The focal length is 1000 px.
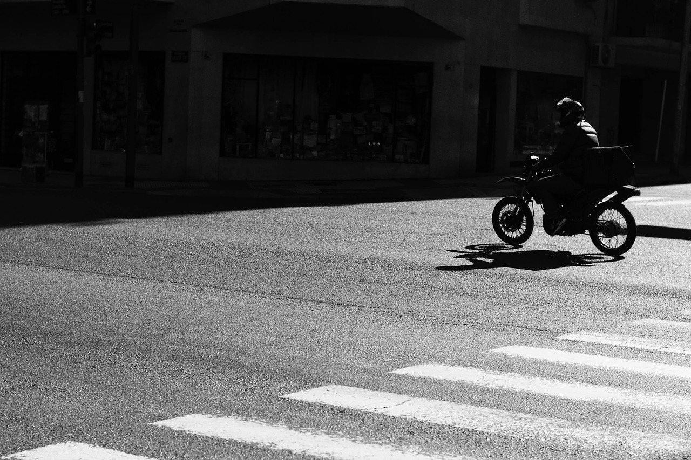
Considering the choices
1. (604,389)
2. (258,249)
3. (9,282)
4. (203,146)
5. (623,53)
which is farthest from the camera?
(623,53)

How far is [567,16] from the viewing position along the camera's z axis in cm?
3056

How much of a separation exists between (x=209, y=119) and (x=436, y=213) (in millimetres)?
10963

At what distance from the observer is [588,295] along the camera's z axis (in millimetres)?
9734

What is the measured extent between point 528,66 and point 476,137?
3276 mm

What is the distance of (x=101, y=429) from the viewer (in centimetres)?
492

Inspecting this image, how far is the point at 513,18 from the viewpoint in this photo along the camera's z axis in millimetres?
28984

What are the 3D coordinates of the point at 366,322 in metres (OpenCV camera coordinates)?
(0.17, 0.75, 8.11)

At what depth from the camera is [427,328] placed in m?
7.91

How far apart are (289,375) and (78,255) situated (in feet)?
20.3

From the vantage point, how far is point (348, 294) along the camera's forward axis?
952cm

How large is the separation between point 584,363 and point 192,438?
3.00 metres

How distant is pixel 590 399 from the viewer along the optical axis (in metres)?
5.67

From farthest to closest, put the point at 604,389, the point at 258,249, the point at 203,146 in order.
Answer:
the point at 203,146
the point at 258,249
the point at 604,389

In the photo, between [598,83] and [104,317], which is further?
[598,83]

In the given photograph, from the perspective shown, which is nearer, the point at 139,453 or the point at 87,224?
the point at 139,453

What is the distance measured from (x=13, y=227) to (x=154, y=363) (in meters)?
8.46

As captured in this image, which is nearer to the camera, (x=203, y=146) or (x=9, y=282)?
(x=9, y=282)

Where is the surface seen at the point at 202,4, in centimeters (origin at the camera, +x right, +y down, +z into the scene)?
(-382, -605, 2672)

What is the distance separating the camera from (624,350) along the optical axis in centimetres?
713

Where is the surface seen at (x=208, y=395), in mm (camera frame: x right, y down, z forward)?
(-775, 931, 5629)

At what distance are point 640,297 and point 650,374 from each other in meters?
3.46

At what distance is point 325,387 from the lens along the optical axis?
5.83 m
